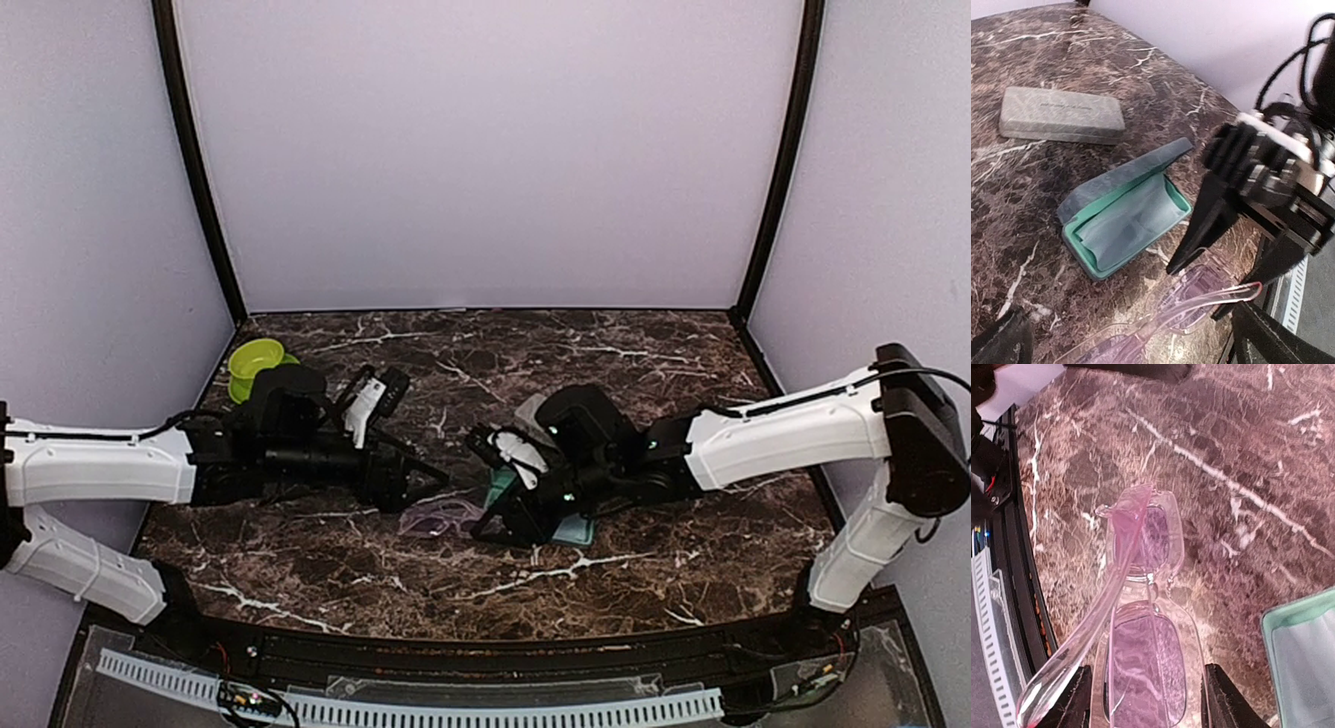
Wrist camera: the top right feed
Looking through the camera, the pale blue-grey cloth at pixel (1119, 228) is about 28 cm away.
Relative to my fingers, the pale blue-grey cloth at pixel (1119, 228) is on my left.
